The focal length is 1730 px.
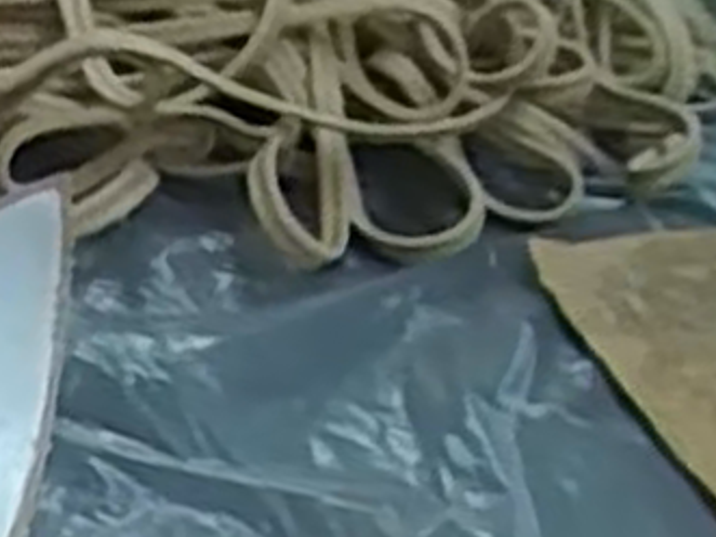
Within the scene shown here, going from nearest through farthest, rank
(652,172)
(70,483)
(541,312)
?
(70,483)
(541,312)
(652,172)

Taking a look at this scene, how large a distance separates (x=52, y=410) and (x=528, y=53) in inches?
9.01

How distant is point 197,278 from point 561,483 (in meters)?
0.141

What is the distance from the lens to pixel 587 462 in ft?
1.681

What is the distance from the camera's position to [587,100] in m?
0.641

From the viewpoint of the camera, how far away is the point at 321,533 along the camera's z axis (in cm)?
45.6

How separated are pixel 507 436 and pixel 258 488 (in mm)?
77

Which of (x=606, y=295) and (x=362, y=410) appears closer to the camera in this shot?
(x=362, y=410)

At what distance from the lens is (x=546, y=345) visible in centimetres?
55.5

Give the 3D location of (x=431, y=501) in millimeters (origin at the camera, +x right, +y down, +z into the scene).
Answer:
(20, 63, 472)

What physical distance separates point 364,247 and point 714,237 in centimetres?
11.9

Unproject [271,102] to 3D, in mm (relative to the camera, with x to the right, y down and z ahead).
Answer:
(-29, -56, 582)

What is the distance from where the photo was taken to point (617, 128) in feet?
2.151

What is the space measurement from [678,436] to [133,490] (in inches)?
6.44

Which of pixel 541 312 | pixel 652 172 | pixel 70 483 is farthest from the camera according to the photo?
pixel 652 172

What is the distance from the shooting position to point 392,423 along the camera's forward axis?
50.7cm

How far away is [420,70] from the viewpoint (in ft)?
2.005

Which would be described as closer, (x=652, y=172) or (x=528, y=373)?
(x=528, y=373)

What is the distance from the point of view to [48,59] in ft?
1.883

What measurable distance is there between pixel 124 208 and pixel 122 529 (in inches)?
6.22

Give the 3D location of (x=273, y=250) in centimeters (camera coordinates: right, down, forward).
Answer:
(-2.8, -0.6, 57.0)

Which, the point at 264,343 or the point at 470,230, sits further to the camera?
the point at 470,230

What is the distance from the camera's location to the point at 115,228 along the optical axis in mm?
571
